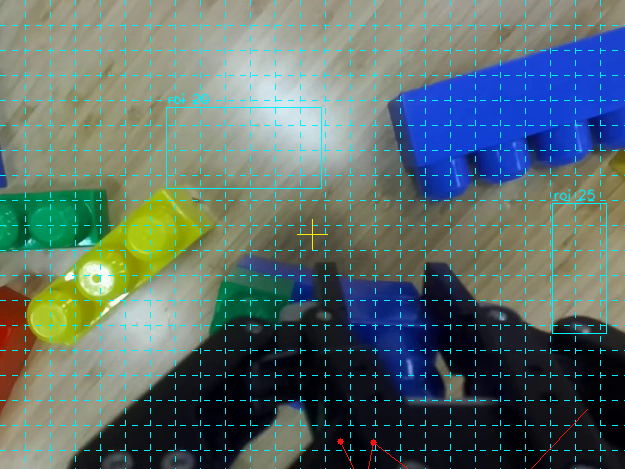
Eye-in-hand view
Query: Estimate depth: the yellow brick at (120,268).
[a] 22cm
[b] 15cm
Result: a
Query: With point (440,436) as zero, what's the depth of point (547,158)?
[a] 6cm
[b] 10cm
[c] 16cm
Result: c
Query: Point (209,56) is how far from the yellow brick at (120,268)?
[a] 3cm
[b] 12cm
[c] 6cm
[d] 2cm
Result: b
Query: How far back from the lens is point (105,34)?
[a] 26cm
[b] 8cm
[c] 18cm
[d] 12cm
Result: a
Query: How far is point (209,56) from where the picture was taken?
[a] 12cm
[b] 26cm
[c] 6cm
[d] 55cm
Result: b
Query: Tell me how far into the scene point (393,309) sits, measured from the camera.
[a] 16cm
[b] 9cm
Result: a
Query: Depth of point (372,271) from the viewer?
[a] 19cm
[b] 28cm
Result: b
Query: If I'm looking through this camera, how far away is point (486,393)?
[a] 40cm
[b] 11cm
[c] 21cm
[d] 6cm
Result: b
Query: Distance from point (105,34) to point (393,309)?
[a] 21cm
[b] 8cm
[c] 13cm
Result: a
